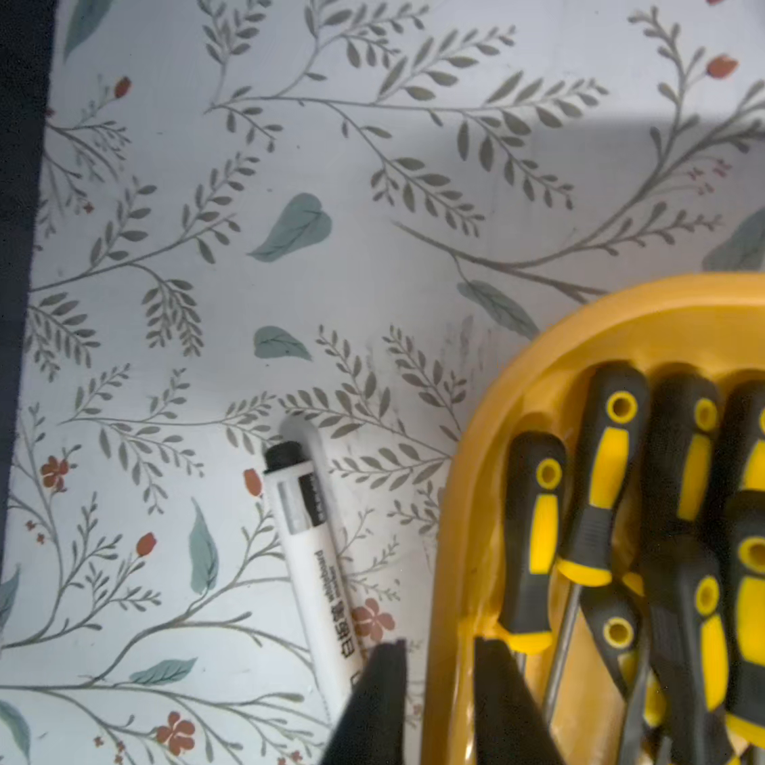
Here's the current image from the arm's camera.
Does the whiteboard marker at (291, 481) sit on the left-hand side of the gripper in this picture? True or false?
True
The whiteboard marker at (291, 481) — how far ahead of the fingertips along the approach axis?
Around 60 millimeters forward.
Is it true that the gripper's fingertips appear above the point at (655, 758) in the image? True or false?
True.
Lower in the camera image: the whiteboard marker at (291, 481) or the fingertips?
In the camera image, the fingertips appear lower than the whiteboard marker at (291, 481).
